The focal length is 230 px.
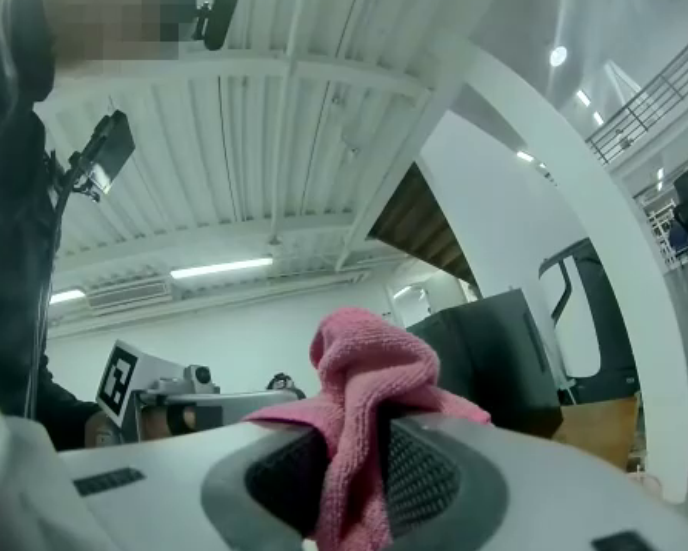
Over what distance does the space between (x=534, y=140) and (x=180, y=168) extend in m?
2.469

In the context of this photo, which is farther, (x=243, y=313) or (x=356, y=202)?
(x=243, y=313)

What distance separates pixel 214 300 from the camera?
10.817ft

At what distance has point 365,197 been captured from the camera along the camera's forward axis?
2552 mm

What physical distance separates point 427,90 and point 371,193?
1.153 metres

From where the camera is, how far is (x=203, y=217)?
2315 mm

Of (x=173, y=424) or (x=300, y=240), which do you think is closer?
(x=173, y=424)

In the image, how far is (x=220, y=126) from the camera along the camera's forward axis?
1.517m

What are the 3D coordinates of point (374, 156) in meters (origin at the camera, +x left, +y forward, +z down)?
(-0.299, 2.204, -1.200)

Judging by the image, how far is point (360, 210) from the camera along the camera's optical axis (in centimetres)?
269.7

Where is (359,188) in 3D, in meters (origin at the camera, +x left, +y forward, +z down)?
(-0.174, 2.644, -1.017)

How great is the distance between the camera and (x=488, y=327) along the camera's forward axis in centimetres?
54.7

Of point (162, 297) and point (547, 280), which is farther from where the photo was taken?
point (162, 297)

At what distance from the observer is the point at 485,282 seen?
1556 mm

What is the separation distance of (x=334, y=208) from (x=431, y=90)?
1.729 metres

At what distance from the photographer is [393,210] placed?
288.3 centimetres

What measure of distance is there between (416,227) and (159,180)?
9.749 feet

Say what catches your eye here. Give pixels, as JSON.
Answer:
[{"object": "mini fridge", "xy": [488, 356]}]
